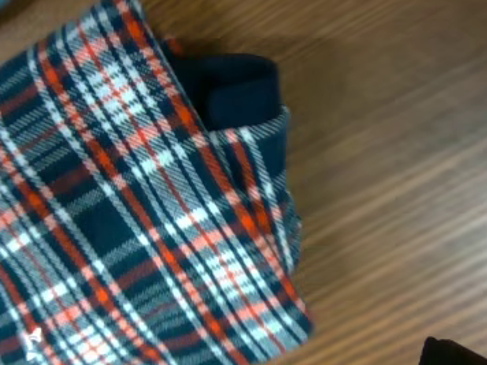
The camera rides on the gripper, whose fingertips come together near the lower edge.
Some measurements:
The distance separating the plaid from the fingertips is 12.2 cm.
